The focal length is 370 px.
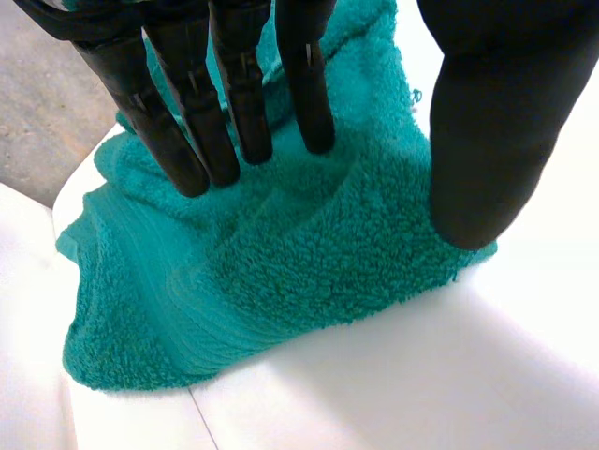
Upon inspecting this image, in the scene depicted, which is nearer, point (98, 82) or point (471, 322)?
point (471, 322)

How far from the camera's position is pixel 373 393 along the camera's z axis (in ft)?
0.525

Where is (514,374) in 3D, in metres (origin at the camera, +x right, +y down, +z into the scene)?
(0.082, 0.056, 0.140)

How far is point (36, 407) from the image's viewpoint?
232mm

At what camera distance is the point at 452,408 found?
145 millimetres

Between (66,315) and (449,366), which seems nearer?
(449,366)

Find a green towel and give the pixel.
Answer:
[319,252]

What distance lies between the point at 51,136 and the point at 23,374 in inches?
12.75

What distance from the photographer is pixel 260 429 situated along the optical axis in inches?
6.94

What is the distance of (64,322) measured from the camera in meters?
0.305

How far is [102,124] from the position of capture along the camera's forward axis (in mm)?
480

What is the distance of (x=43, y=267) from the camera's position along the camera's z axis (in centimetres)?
35.1

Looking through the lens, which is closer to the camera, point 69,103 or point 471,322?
point 471,322

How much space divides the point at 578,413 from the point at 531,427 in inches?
0.64

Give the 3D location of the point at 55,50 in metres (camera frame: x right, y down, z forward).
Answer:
(-0.284, -0.206, 0.422)

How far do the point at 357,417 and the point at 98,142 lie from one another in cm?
48.1

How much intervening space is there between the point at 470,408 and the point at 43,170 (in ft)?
1.736

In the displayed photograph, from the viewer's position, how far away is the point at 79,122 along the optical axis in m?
0.464
